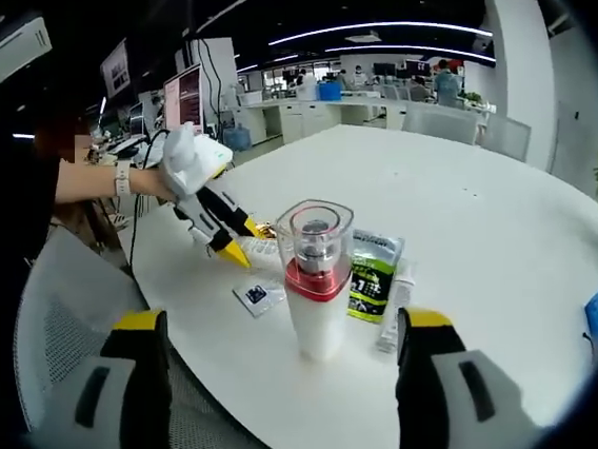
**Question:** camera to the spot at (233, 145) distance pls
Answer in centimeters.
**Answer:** 344.0 cm

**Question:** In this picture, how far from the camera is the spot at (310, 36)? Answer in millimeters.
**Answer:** 4000 mm

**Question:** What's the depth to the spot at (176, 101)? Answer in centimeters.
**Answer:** 62.4 cm

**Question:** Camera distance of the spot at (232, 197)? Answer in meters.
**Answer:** 0.319 m

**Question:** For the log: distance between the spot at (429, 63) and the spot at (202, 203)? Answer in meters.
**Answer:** 5.095 m

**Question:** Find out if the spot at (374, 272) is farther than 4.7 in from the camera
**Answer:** yes

